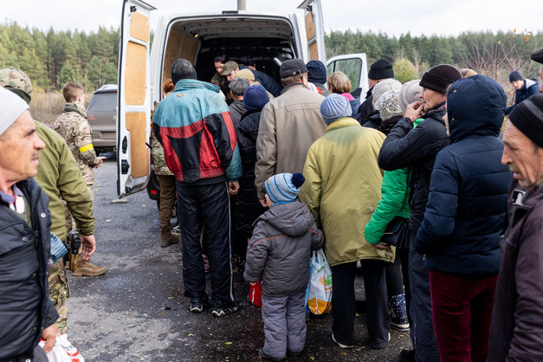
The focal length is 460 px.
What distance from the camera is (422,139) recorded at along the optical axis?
259 centimetres

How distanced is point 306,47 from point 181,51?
2.14 m

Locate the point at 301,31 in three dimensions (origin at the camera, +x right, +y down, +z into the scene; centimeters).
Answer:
(36, -178, 556)

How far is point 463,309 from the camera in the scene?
2.34 meters

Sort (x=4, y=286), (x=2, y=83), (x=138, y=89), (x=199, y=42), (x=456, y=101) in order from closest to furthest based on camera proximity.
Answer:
(x=4, y=286), (x=456, y=101), (x=2, y=83), (x=138, y=89), (x=199, y=42)

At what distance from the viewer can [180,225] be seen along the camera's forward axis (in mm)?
4258

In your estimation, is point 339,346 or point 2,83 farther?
point 339,346

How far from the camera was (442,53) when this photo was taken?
52.2 m

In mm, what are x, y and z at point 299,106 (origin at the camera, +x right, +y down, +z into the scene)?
(236, -637, 3954)

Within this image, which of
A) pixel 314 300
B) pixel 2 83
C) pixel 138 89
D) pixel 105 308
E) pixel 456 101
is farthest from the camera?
pixel 138 89

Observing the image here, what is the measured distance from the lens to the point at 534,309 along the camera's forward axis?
1371 millimetres

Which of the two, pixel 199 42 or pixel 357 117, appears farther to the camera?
pixel 199 42

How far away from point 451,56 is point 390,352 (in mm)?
53875

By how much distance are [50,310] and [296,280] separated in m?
1.85

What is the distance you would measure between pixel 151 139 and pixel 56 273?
297cm

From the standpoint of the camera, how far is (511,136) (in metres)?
1.58

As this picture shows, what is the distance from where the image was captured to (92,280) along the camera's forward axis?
4.92 m

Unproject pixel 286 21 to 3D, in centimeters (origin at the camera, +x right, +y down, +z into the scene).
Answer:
(18, -193, 561)

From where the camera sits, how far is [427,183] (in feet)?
8.50

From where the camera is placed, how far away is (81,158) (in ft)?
17.0

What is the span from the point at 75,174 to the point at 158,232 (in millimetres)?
3668

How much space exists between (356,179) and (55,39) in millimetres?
57875

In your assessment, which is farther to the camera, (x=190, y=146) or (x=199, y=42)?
(x=199, y=42)
